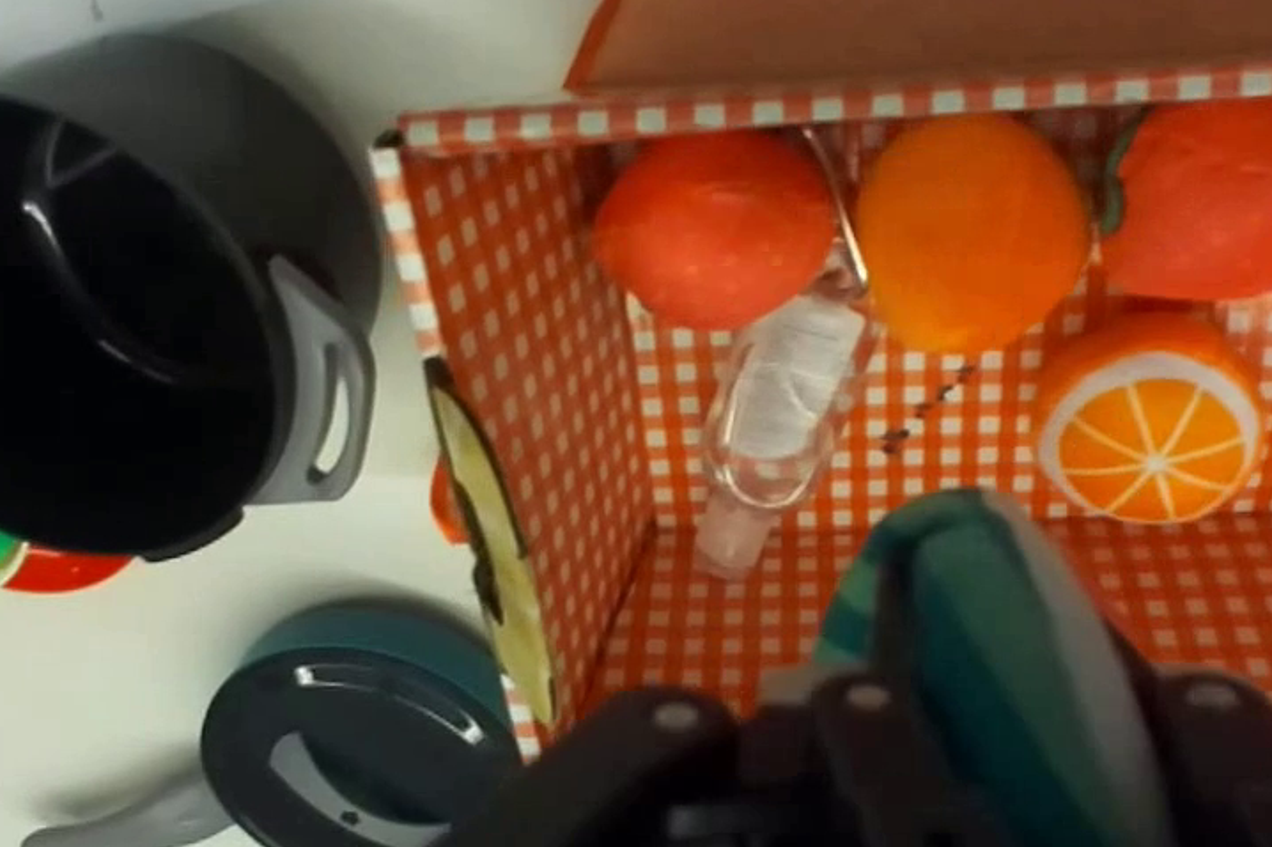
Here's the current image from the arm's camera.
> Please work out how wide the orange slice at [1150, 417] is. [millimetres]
About 53 mm
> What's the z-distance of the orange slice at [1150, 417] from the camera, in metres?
About 0.318 m
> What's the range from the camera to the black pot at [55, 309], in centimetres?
About 36.3 cm
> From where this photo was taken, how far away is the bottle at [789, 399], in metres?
About 0.356 m
